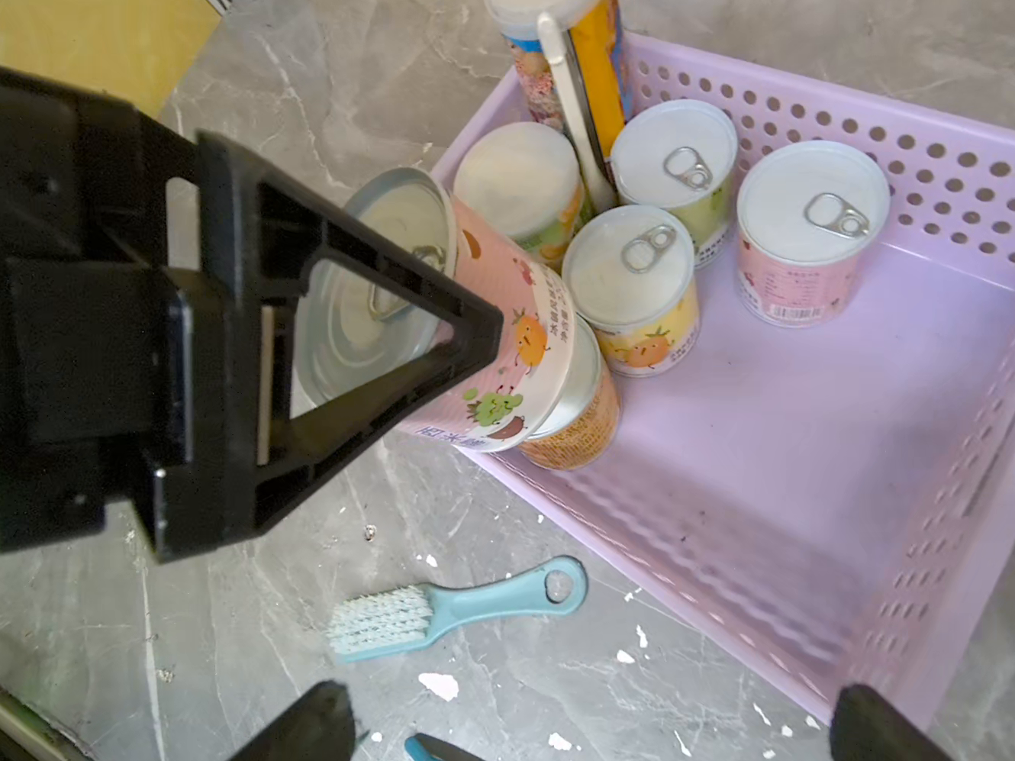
gripper aperture needed for the pink-labelled can at pixel 813,193?
A. 325 mm
B. 69 mm
C. 150 mm
D. 703 mm

B

Distance of the basket from the lens?
A. 195 mm
B. 132 mm
C. 287 mm

C

How far from the camera would you say the teal brush is?
A. 156 mm
B. 80 mm
C. 307 mm

C

